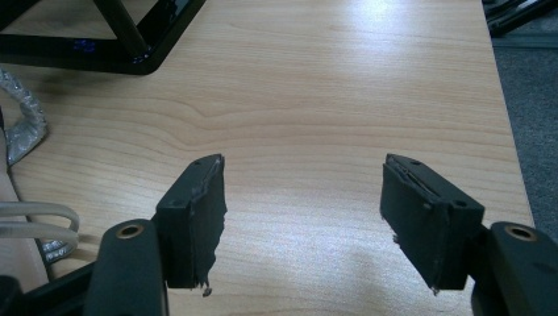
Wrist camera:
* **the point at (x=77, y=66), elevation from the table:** 0mm.
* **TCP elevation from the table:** 51mm.
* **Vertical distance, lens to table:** 150mm.
